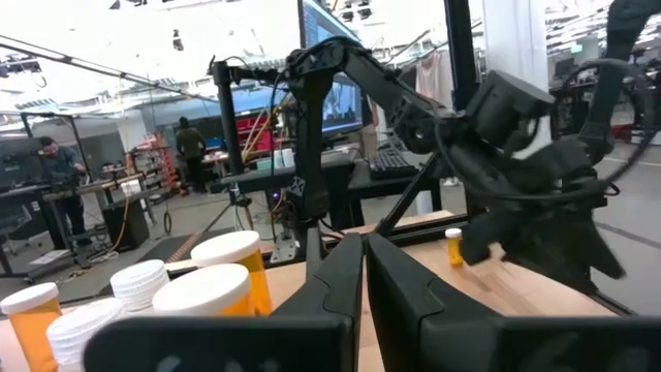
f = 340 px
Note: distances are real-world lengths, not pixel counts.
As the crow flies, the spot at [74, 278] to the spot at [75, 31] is 2.89 m.
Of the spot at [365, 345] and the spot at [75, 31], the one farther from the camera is the spot at [75, 31].
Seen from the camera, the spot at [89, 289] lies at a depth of 2.84 m.
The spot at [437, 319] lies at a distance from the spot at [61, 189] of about 4.49 m.
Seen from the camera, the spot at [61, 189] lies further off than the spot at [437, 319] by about 3.43 m.
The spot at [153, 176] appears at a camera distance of 4.76 m.
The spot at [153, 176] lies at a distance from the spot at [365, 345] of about 5.09 m.
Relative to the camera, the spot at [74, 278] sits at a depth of 3.13 m.
